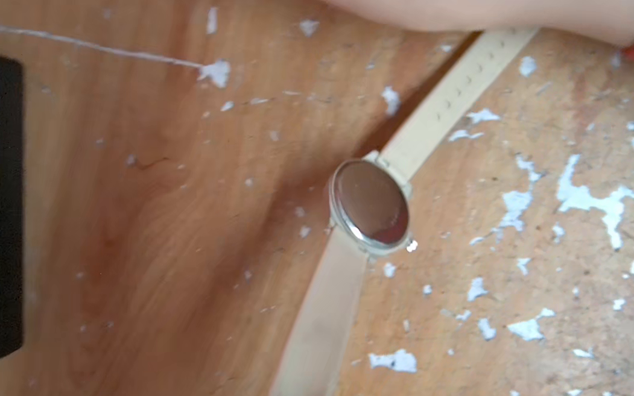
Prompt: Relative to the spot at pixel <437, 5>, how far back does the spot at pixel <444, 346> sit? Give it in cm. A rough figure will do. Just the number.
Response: 5

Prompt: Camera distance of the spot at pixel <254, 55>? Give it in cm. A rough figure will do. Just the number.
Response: 17

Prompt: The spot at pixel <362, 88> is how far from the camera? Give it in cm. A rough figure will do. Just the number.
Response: 17

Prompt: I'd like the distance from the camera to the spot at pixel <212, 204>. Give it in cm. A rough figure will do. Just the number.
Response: 18

